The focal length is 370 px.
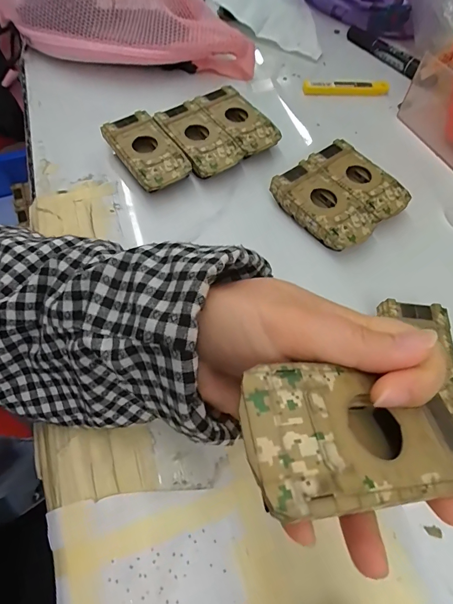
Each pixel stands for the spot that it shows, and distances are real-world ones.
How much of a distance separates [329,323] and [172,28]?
0.426 metres

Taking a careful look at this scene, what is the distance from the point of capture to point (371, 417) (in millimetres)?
161

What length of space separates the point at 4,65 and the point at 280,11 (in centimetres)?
40.5

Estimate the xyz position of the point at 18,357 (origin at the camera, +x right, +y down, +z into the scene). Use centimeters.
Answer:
(-12.4, 3.3, 21.9)

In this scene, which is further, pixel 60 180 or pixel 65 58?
pixel 65 58

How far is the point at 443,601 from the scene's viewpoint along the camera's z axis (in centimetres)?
21.7

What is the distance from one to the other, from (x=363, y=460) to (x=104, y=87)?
449 millimetres

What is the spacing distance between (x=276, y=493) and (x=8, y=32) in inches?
23.51

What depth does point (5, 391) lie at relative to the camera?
22.5 centimetres

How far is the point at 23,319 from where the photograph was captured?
20.3 centimetres

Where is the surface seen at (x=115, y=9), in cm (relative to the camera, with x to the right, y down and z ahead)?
(-12.5, -33.1, 41.8)

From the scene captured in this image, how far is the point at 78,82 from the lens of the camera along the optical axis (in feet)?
1.379

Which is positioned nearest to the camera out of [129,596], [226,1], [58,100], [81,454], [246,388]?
[246,388]

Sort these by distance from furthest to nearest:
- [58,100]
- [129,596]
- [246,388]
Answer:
[58,100] → [129,596] → [246,388]

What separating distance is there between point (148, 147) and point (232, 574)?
349mm

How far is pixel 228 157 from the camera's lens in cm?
35.6

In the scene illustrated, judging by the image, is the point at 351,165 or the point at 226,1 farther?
the point at 226,1

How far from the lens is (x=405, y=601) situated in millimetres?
215

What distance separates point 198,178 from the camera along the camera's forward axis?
0.357m

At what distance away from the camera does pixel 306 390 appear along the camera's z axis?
0.437 ft

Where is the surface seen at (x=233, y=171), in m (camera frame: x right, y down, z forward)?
(0.007, -0.129, 0.365)

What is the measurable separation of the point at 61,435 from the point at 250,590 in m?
0.150

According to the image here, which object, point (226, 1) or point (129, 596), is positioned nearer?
point (129, 596)
